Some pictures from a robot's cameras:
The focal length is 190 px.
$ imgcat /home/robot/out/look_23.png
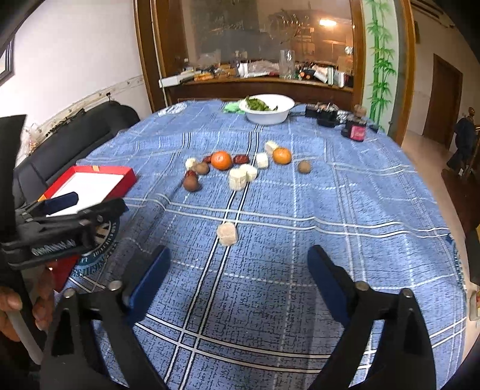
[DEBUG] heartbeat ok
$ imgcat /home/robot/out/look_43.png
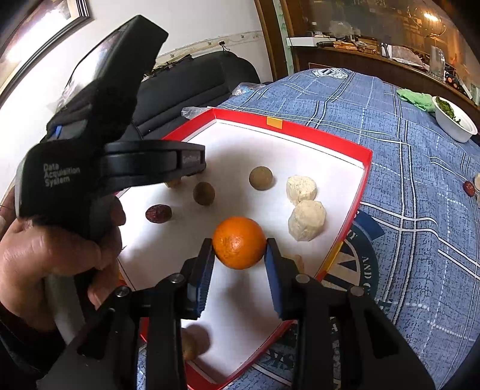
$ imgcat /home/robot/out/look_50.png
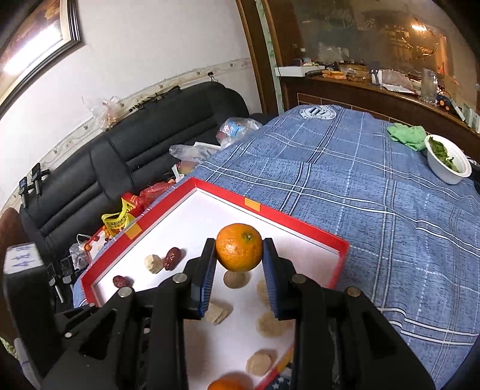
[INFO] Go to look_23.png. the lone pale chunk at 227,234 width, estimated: 2.2cm
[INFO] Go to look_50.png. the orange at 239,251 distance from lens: 10.3cm
